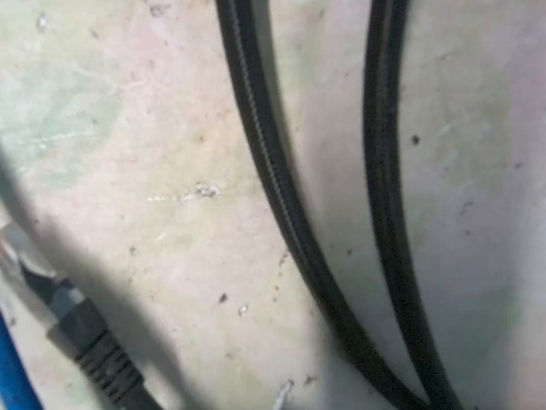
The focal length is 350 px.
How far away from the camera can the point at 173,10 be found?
7.6 cm

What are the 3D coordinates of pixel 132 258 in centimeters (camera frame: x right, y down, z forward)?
(-3.4, 1.2, 8.1)

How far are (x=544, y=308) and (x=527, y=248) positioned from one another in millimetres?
19

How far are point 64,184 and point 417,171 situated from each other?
0.086 m

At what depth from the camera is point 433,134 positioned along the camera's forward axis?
9.7 centimetres

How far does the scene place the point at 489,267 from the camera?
0.108 metres

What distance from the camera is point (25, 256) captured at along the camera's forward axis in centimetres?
7.0

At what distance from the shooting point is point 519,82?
0.101 meters

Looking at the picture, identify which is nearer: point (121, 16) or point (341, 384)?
point (121, 16)

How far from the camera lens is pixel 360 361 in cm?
9.7

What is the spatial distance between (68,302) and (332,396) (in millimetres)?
76

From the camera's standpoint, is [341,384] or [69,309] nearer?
[69,309]

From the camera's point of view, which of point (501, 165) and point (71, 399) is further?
point (501, 165)

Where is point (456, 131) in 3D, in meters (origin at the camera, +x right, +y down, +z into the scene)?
(0.044, -0.016, 0.098)

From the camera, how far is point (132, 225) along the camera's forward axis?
80 mm

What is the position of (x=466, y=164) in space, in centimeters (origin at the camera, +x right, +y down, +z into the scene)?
(4.8, -0.9, 10.1)

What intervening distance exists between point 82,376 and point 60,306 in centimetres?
2.5

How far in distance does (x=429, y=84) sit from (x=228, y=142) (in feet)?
0.164

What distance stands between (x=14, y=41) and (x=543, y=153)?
0.424 ft

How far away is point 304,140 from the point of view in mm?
88

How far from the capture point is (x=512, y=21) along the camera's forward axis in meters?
0.098
